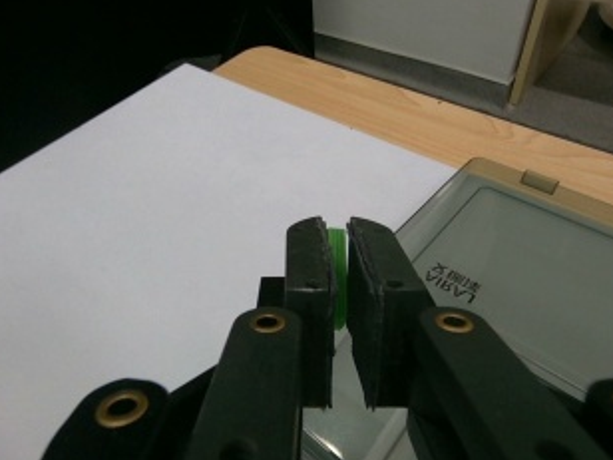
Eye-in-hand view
Determine the distance from pixel [66, 164] to pixel [484, 106]. Report lengths in mm. Return JSON.

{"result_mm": 1264}

Of pixel [484, 116] and pixel [84, 269], is the latter farther from the camera? Return JSON.

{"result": false}

Is it the case that pixel [66, 164] is closer to the camera than pixel [594, 377]? Return JSON.

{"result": false}

Find the real distance, not the image one, between pixel [8, 218] and pixel [84, 269]. Report lengths in mm. Return JSON.

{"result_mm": 91}

quick q: pixel [578, 46] farther from cam than pixel [8, 218]? Return JSON.

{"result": true}

How much distance separates the camera from pixel [484, 106] (mm)? Return JSON.

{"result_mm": 1318}

